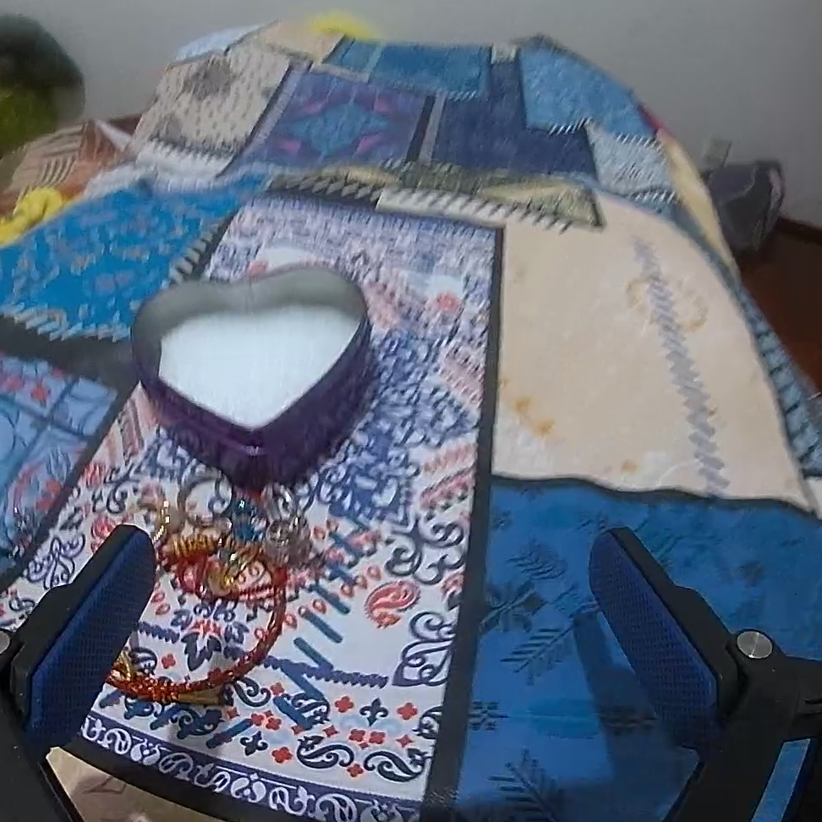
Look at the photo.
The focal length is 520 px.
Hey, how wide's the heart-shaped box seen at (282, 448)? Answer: 8.9 cm or so.
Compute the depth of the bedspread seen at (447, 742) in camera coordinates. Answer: Somewhere near 10.7 cm.
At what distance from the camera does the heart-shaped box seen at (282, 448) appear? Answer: 17.9 cm or so.
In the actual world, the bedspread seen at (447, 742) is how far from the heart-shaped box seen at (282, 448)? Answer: My estimate is 11.0 cm.
